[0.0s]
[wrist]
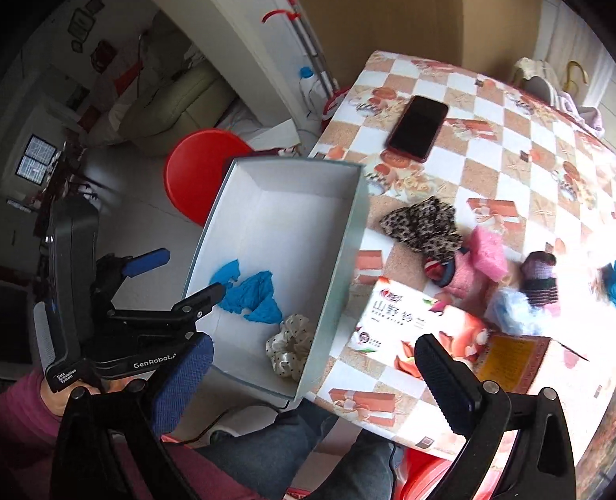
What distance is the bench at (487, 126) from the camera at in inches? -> 12.7 inches
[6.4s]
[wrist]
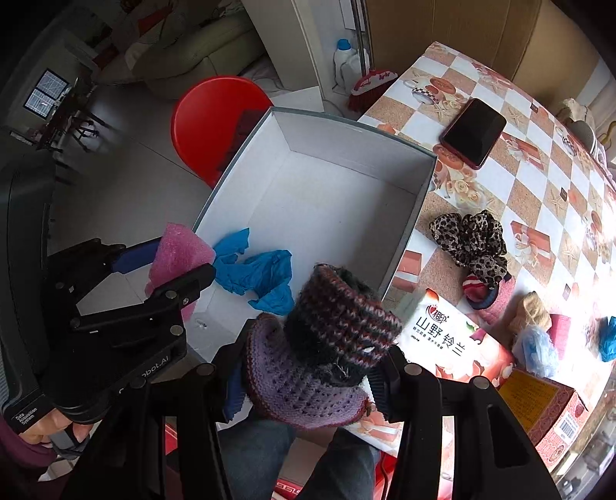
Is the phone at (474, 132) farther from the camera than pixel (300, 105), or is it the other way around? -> Pixel (300, 105)
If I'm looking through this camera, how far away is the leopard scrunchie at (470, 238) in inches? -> 9.2 inches
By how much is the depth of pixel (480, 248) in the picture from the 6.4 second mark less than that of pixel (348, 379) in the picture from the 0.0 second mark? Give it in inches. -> 2.9 inches
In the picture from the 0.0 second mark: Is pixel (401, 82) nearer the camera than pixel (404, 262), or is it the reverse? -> Pixel (404, 262)
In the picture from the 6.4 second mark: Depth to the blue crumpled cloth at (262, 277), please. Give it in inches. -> 11.5 inches
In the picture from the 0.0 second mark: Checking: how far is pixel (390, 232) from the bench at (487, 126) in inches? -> 12.3 inches
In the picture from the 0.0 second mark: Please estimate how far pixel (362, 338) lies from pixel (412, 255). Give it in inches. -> 5.6 inches
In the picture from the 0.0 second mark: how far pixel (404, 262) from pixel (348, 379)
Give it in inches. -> 7.2 inches
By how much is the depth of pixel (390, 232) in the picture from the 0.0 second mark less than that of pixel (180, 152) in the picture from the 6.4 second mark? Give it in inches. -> 8.1 inches
